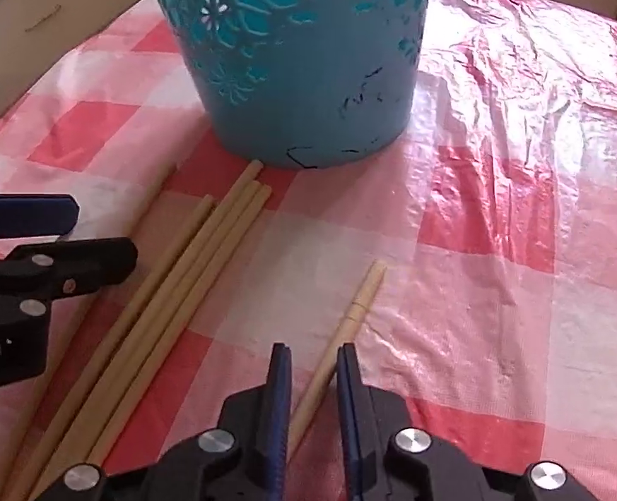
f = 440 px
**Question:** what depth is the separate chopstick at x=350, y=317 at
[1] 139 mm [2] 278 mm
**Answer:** 1

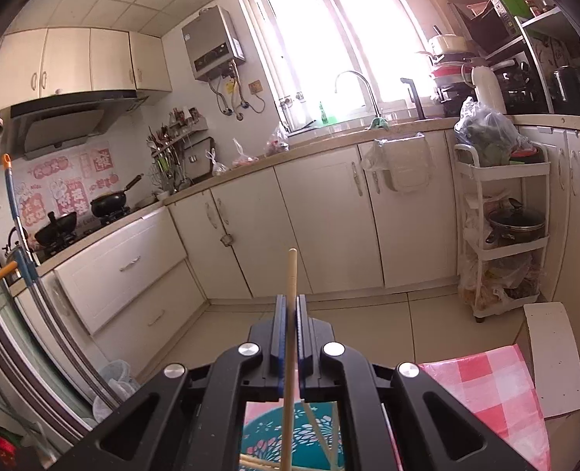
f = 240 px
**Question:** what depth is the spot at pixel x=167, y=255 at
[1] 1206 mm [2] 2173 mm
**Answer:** 1

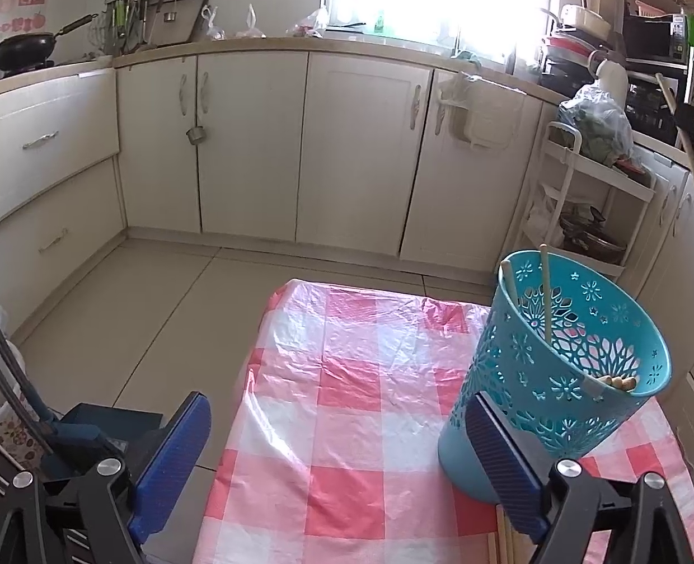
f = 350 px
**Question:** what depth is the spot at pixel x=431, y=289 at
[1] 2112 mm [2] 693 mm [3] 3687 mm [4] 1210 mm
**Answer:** 4

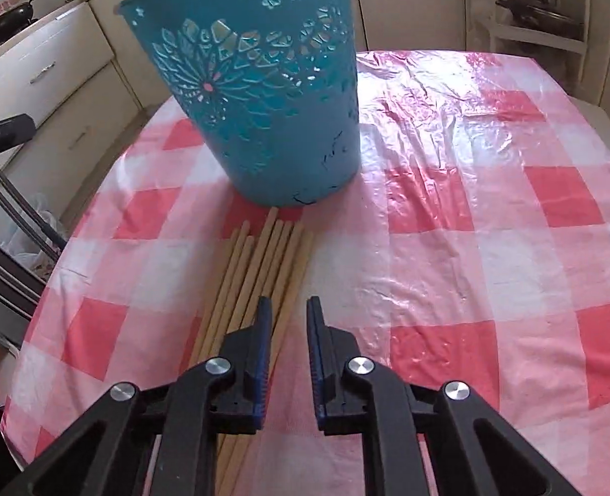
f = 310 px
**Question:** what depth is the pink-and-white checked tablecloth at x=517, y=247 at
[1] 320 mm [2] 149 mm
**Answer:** 2

